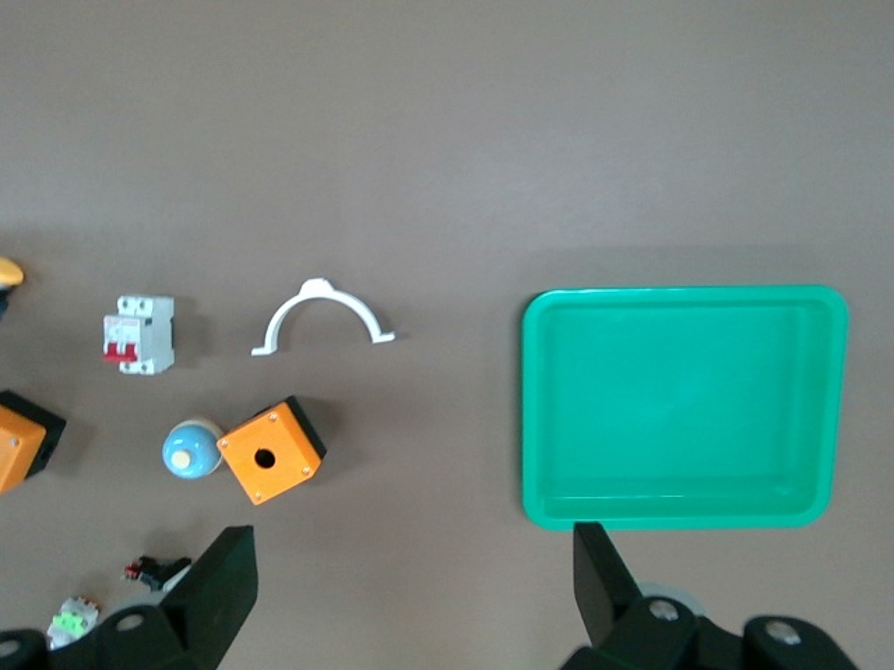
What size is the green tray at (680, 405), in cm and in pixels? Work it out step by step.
Physical size ~ 33.0 cm
Edge pixels: (523, 409), (839, 406)
Size in the image = sqrt((839 - 523)**2 + (409 - 406)**2) = 316 px
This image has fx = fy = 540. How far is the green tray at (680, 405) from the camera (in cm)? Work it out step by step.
Depth = focal length * physical size / size in the image = 540 * 33.0 / 316 = 56.4 cm
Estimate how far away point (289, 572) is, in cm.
63.1
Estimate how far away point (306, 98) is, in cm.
54.6
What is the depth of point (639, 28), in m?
0.53
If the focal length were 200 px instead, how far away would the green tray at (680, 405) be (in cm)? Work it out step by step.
Depth = focal length * physical size / size in the image = 200 * 33.0 / 316 = 20.9 cm
